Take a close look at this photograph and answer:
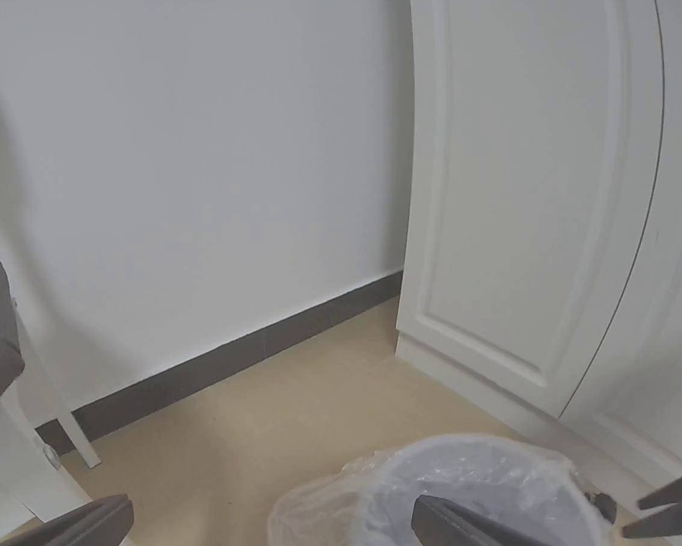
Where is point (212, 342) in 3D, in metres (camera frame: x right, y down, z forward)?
(-0.278, 0.144, 0.625)

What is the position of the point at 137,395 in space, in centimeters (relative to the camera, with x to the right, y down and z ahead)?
(-41.3, 23.9, 51.1)

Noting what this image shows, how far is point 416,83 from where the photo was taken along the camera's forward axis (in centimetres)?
55.0

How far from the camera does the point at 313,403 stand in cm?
62.1

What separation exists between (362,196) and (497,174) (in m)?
0.400

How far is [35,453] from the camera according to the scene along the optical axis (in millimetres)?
80

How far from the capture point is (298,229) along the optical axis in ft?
2.366

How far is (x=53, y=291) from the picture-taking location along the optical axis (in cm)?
37.3

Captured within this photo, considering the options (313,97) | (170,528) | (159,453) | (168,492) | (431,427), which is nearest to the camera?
(170,528)

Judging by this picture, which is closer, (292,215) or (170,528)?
(170,528)

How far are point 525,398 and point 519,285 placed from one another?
21.4 cm

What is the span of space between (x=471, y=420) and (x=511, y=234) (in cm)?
37.3

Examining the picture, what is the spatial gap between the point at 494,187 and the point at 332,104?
39.9cm

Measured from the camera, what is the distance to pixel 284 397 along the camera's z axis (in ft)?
2.061

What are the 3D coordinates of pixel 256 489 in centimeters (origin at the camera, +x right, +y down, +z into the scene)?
(-12.9, 35.3, 41.7)

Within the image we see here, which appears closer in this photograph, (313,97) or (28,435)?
(28,435)

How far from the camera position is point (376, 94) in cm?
78.8

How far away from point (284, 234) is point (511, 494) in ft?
2.030

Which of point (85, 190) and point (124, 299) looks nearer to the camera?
point (85, 190)

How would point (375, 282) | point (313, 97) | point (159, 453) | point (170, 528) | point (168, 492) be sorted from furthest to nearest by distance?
point (375, 282)
point (313, 97)
point (159, 453)
point (168, 492)
point (170, 528)

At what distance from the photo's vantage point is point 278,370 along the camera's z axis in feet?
2.342

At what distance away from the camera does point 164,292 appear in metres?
0.523

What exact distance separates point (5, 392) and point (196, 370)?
58.3cm
